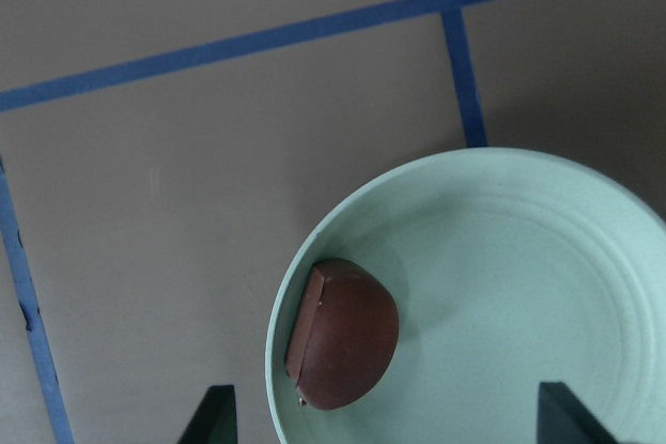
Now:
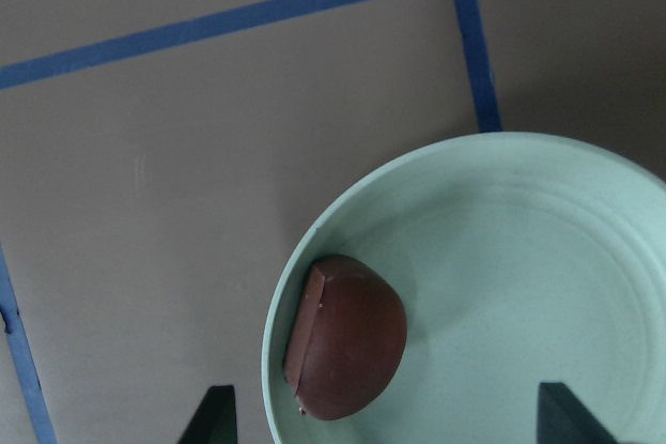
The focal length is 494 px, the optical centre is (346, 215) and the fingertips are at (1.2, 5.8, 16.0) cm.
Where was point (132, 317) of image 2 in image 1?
[145, 315]
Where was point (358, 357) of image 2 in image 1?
[354, 351]
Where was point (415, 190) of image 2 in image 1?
[407, 200]
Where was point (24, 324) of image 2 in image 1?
[43, 322]
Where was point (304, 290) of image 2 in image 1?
[305, 290]
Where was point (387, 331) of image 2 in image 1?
[381, 328]
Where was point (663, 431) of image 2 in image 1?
[637, 424]
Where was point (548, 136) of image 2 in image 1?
[529, 152]
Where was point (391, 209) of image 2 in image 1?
[386, 216]
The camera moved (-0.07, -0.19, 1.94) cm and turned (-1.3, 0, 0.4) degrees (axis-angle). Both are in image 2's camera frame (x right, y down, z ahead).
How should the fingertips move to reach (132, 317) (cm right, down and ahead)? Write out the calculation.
In image 1: (145, 315)
Lens distortion: small
With the camera's turn undone = (145, 315) rotated by (1.3, 0, -0.4) degrees = (147, 305)
Shift in x = 147 - 132 = 15 px
Pixels from centre = 147 - 346 = -199 px
Depth = (focal length × move right - pixels from centre × move ahead) / shift = (494 × (-0.07) - (-199) × 1.94) / 15 = (-34.58 - (-386.06)) / 15 = 351.48 / 15 = 23.4 cm
Right of the camera = (x - centre x) × depth / focal length = (132 - 346) × 23.4 / 494 = -10.1 cm
Down from the camera = (y - centre y) × depth / focal length = (317 - 215) × 23.4 / 494 = 4.8 cm
From the fingertips = (right, down, depth) - fingertips = (-10.1, 4.8, 23.4) - (1.2, 5.8, 16.0) = (-11.3, -1.0, 7.4) cm
Between the fingers? no
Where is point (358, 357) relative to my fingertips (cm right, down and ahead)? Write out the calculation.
In image 1: (354, 351)
Lens distortion: small
With the camera's turn undone = (354, 351) rotated by (1.3, 0, -0.4) degrees = (355, 339)
Shift in y = 339 - 357 = -18 px
Pixels from centre = 339 - 215 = 124 px
Depth = (focal length × move down - pixels from centre × move ahead) / shift = (494 × (-0.19) - 124 × 1.94) / (-18) = (-93.86 - 240.56) / (-18) = -334.42 / (-18) = 18.6 cm
Right of the camera = (x - centre x) × depth / focal length = (358 - 346) × 18.6 / 494 = 0.5 cm
Down from the camera = (y - centre y) × depth / focal length = (357 - 215) × 18.6 / 494 = 5.3 cm
From the fingertips = (right, down, depth) - fingertips = (0.5, 5.3, 18.6) - (1.2, 5.8, 16.0) = (-0.7, -0.5, 2.6) cm
Between the fingers? no
